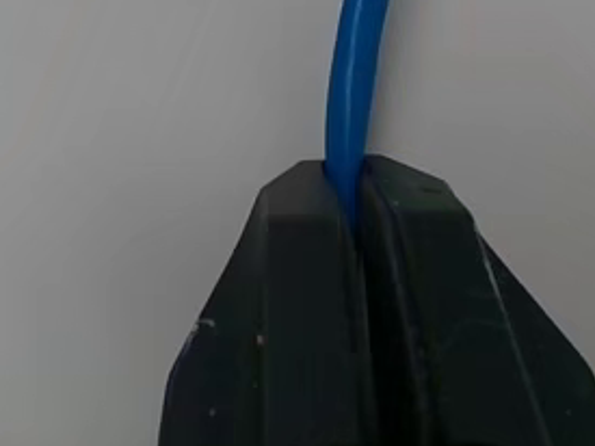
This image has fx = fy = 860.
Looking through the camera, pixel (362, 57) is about 0.092 m away.
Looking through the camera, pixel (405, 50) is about 0.103 m away.
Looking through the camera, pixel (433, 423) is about 0.063 m away.
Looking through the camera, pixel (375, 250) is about 0.079 m away.
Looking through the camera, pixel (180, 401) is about 0.065 m away.
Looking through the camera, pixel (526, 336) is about 0.070 m away.
